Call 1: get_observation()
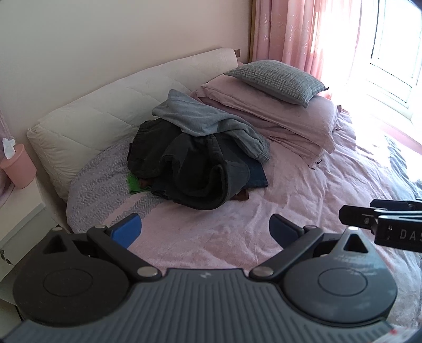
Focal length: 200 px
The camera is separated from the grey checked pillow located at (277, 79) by 30.7in.
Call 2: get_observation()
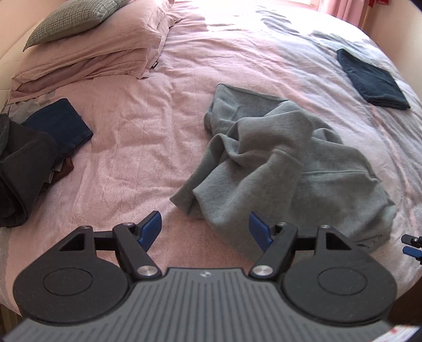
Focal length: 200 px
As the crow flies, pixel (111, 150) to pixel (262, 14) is 36.1in.
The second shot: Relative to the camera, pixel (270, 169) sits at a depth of 9.0in.
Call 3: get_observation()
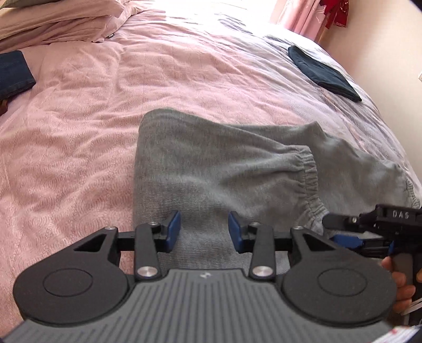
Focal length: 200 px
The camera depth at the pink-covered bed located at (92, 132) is 10.2in.
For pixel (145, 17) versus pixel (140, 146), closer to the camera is pixel (140, 146).
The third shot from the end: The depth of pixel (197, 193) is 22.2in.
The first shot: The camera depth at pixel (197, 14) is 43.7in.
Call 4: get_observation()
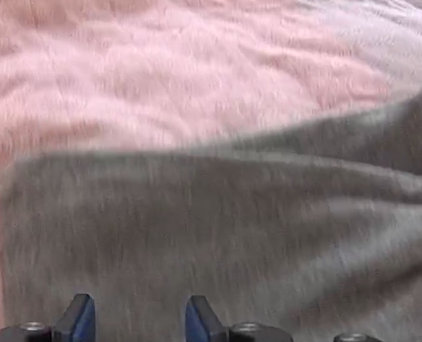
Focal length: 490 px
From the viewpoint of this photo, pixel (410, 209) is 10.5in away.
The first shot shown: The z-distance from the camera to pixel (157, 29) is 37.9in.
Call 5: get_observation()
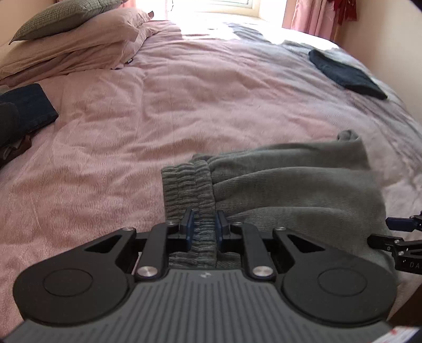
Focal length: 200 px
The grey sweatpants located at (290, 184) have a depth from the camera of 7.2in.
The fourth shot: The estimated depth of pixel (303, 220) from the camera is 10.0in.
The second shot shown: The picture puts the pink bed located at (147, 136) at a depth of 17.3in.
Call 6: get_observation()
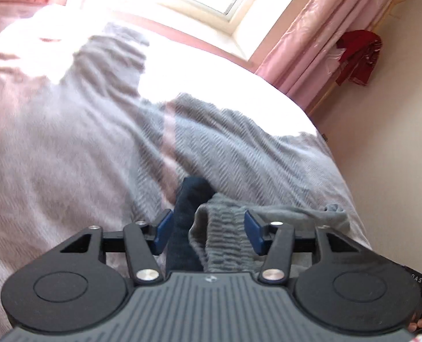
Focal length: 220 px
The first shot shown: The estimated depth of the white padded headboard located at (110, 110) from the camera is 30.6in.
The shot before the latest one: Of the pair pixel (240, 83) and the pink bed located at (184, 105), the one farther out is pixel (240, 83).
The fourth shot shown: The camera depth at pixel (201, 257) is 9.1in.
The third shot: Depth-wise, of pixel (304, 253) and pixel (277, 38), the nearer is pixel (304, 253).
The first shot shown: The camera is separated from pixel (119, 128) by 32.5in.
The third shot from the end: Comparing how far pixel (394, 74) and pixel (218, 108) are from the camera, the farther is pixel (394, 74).
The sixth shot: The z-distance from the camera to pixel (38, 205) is 7.2in.
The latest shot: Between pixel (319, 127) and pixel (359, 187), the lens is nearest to pixel (359, 187).
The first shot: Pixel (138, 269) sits 2.5in from the camera.
